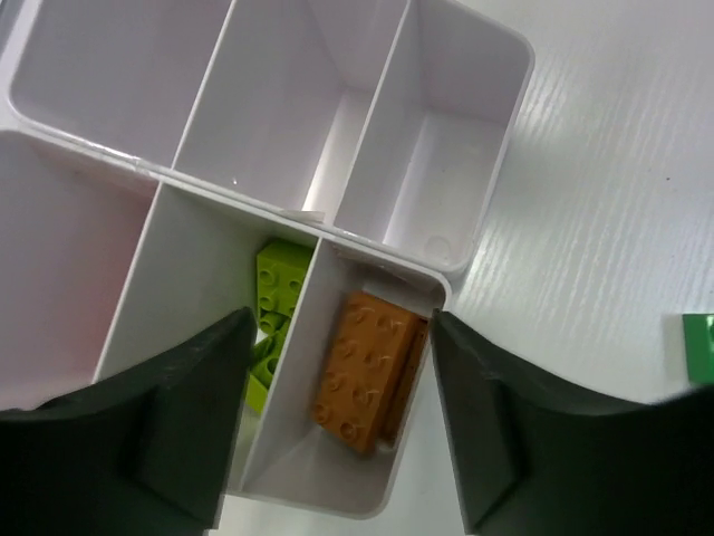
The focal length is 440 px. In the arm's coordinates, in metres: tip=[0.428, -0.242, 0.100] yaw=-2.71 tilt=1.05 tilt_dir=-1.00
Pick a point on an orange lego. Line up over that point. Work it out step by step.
Orange lego: pixel (375, 334)
Spot straight below the gripper: (368, 326)
Gap right in the image ~ 0.003 m
Gap up in the image ~ -0.003 m
Image right, in the arm's axes = (cos(yaw), sin(yaw)) = (cos(-2.71), sin(-2.71)) = (-0.908, -0.418)
Image up, in the arm's axes = (-sin(yaw), cos(yaw)) = (0.418, -0.908)
Move = gap right * image right + gap up * image up = 0.003 * (-0.908, -0.418) + (-0.003) * (0.418, -0.908) = (-0.004, 0.001) m
Goal = tip + move = (0.428, -0.242) + (-0.004, 0.001) = (0.424, -0.241) m
Distance to move = sqrt((-0.004)**2 + 0.001**2) = 0.004 m
Lined up to begin with (within 0.02 m)? 0.004 < 0.02, so yes
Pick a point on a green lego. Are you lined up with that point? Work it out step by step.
Green lego: pixel (283, 261)
Spot straight below the gripper: (368, 326)
Gap right in the image ~ -0.043 m
Gap up in the image ~ 0.032 m
Image right, in the arm's axes = (cos(yaw), sin(yaw)) = (cos(-2.71), sin(-2.71)) = (-0.908, -0.418)
Image up, in the arm's axes = (-sin(yaw), cos(yaw)) = (0.418, -0.908)
Move = gap right * image right + gap up * image up = -0.043 * (-0.908, -0.418) + 0.032 * (0.418, -0.908) = (0.052, -0.011) m
Goal = tip + move = (0.428, -0.242) + (0.052, -0.011) = (0.480, -0.253) m
Distance to move = sqrt(0.052**2 + (-0.011)**2) = 0.053 m
Lined up (within 0.02 m)? 0.053 >= 0.02, so no
